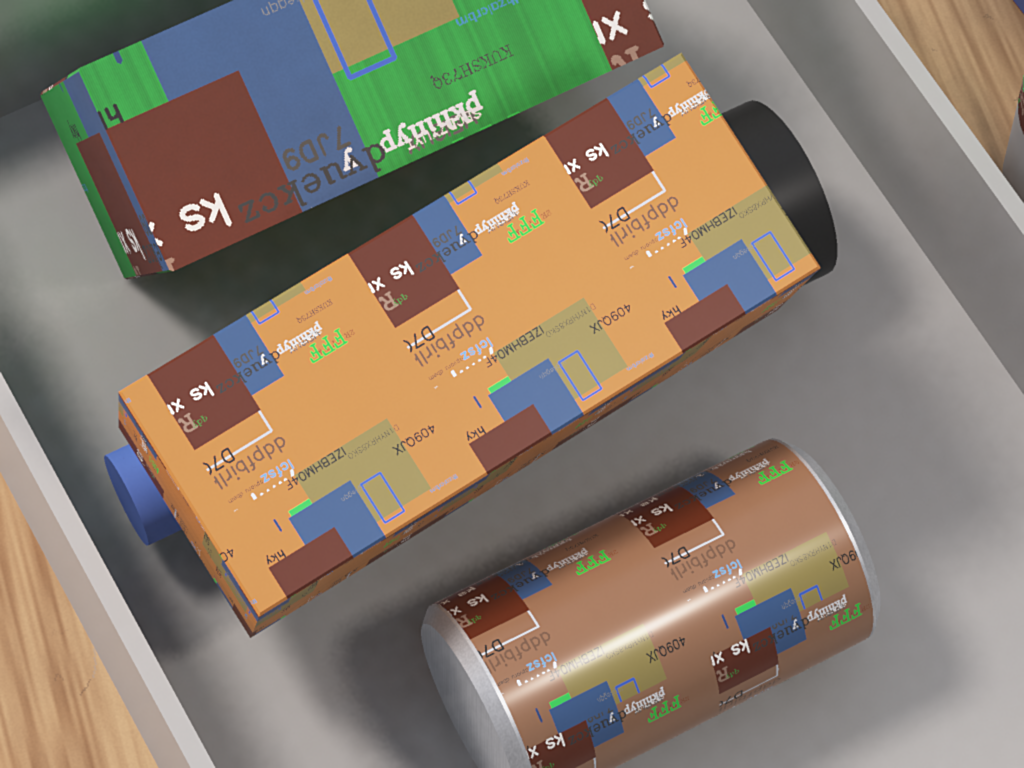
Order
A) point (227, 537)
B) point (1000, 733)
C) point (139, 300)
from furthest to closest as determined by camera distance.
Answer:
point (139, 300)
point (1000, 733)
point (227, 537)

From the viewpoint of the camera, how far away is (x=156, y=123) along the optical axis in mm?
1025

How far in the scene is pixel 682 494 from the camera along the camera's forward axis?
1013 mm

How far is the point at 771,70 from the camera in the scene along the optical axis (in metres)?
1.154

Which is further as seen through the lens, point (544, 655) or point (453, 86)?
point (453, 86)

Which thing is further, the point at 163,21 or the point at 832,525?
the point at 163,21

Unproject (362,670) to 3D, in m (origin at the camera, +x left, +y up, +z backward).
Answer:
(0.045, -0.086, -1.049)

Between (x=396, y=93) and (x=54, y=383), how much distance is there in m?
0.150

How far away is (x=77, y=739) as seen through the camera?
1041mm

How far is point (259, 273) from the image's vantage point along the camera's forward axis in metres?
1.116

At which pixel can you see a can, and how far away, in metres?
(655, 616), 0.987 metres

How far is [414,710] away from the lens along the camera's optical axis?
1043 mm

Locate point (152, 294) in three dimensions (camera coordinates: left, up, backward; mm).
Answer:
(115, 29, -1112)

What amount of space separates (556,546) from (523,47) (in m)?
0.156

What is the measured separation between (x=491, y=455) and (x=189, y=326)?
0.577 ft

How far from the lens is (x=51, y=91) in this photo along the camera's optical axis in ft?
3.552

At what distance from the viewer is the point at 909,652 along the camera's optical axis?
1.052 m

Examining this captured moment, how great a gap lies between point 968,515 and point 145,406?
27.2 cm
